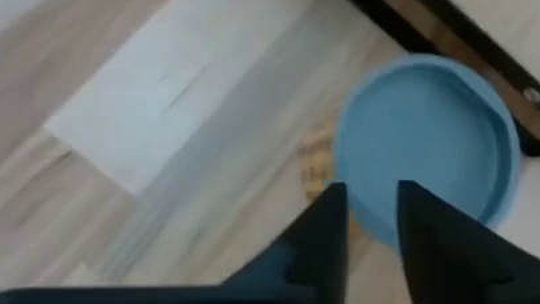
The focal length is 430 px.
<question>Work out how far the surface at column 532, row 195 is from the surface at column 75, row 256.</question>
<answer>Around 8.0 inches.</answer>
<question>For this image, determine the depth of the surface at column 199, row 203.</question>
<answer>Around 7.1 inches.</answer>
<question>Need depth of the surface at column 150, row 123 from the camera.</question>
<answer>Around 7.1 inches.</answer>
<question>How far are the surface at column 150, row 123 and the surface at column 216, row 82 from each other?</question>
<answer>Around 1.2 inches.</answer>
